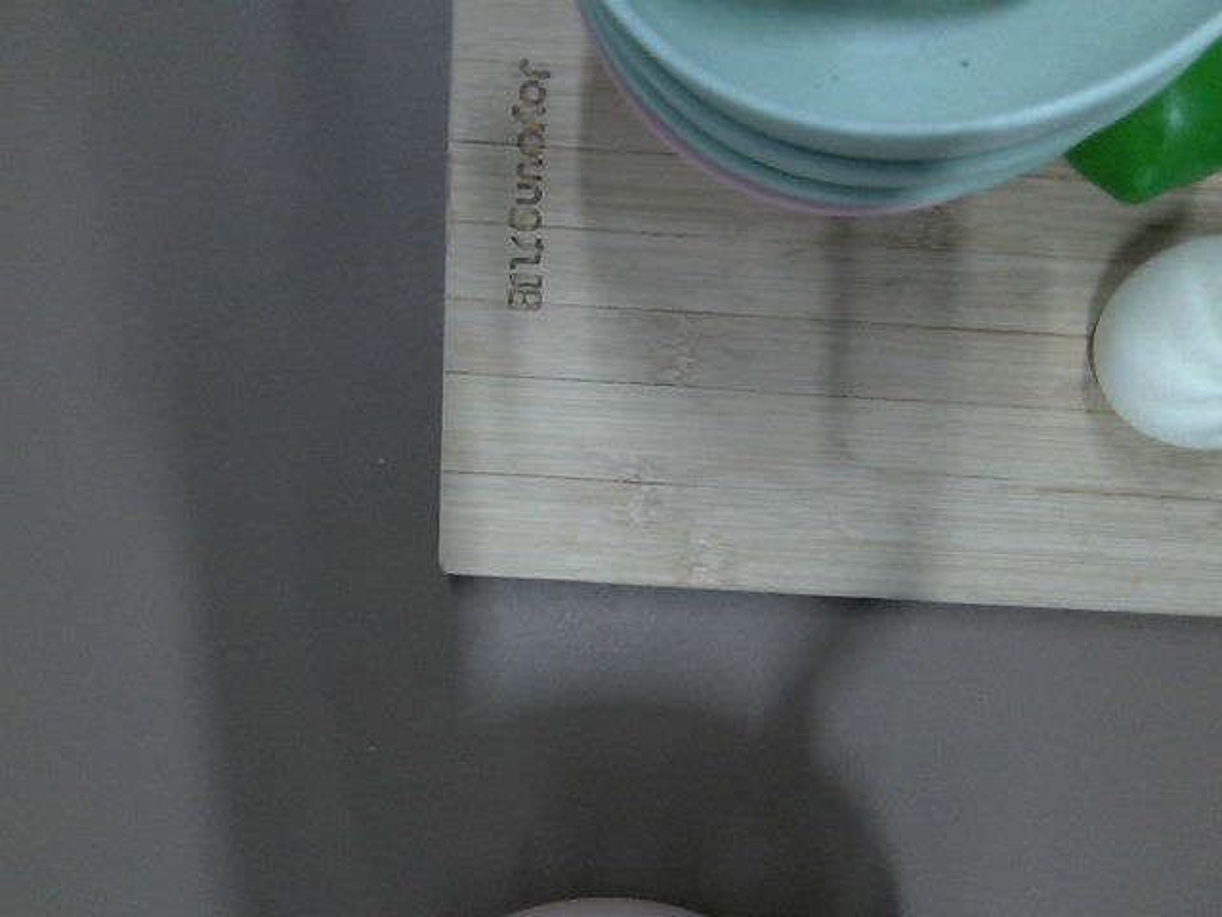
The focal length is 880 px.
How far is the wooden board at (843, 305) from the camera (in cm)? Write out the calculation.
Real size ≈ 19.4 cm
Opposite edges: (449, 283), (1093, 319)
Apparent size = √((1093 - 449)² + (319 - 283)²) = 645 px
Distance = focal length · real size / apparent size = 880 · 19.4 / 645 = 26.5 cm
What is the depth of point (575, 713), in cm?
30.6
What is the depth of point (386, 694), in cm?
30.6
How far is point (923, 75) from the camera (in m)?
0.191
